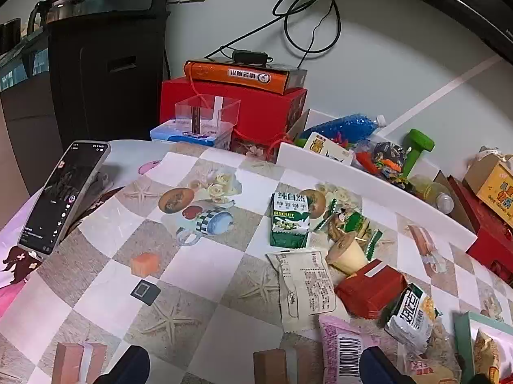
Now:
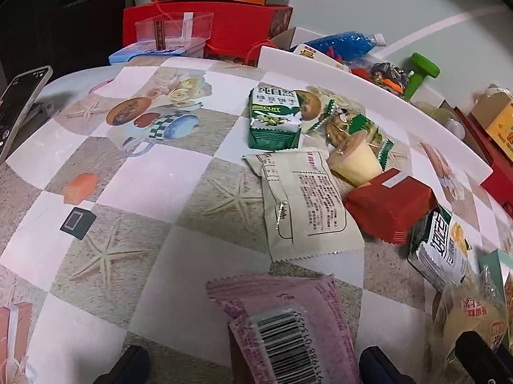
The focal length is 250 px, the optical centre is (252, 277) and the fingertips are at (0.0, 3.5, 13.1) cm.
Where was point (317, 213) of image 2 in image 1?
[315, 300]
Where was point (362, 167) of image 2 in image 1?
[352, 261]
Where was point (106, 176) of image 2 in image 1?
[165, 259]
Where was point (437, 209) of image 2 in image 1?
[409, 288]
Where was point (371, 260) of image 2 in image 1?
[355, 331]
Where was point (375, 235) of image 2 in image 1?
[356, 313]
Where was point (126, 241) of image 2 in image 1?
[185, 312]
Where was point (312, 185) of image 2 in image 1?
[314, 279]
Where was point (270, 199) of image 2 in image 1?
[284, 289]
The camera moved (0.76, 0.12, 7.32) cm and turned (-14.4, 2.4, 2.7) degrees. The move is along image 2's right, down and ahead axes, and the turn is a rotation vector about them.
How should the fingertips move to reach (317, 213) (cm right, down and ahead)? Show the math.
In image 1: (315, 300)
Lens distortion: too large to triangulate
Depth ≈ 14.2 cm
Right of the camera ≈ 3.9 cm
Down from the camera ≈ -3.8 cm
From the fingertips = (right, down, depth) - fingertips = (3.9, -3.8, 14.2) - (0.0, 3.5, 13.1) = (3.9, -7.3, 1.1) cm
Is that point where the fingertips would close? no
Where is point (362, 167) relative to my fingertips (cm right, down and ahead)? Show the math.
In image 1: (352, 261)
Lens distortion: too large to triangulate
Depth ≈ 15.7 cm
Right of the camera ≈ 8.0 cm
Down from the camera ≈ -8.0 cm
From the fingertips = (right, down, depth) - fingertips = (8.0, -8.0, 15.7) - (0.0, 3.5, 13.1) = (8.0, -11.5, 2.6) cm
Is that point where the fingertips would close? no
